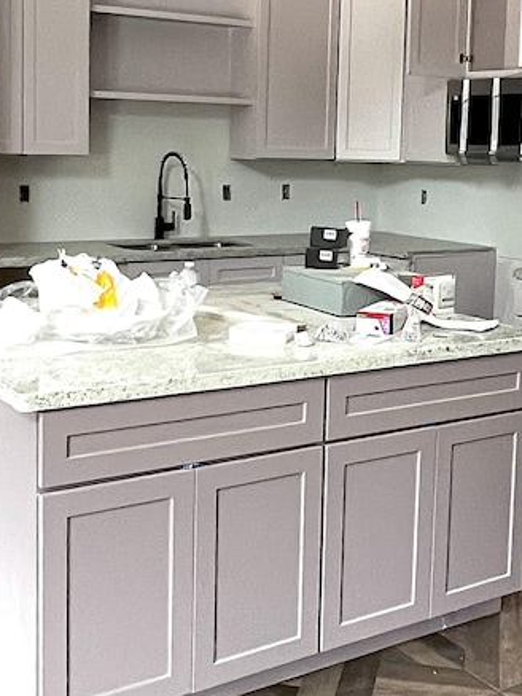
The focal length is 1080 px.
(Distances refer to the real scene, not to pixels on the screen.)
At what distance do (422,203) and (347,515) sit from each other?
3587mm

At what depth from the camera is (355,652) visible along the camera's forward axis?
3130 millimetres

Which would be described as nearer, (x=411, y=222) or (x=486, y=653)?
(x=486, y=653)

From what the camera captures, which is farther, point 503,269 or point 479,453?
point 503,269

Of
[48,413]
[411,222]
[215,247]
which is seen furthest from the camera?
[411,222]

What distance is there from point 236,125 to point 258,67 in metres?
0.38

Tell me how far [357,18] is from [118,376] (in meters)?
3.70

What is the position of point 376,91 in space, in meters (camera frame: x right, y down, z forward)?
(0.61, -1.36, 5.64)

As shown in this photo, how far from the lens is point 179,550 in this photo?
264 cm

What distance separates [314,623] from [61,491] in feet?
2.77

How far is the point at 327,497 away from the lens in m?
2.86

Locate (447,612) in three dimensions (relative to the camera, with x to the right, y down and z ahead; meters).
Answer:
(0.54, 0.76, 3.19)

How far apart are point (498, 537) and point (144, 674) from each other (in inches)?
45.4

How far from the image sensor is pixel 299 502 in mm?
2816

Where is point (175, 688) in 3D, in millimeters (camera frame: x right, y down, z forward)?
(-202, 817, 2714)

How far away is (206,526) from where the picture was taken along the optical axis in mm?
2671

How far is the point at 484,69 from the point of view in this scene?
5.36 meters

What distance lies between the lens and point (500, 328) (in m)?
3.17

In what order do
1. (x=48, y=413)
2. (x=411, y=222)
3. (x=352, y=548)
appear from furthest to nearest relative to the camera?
(x=411, y=222)
(x=352, y=548)
(x=48, y=413)

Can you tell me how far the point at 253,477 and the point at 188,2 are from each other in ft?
11.7

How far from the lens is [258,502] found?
2.75m

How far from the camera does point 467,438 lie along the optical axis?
308 centimetres

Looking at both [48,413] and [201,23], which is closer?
[48,413]
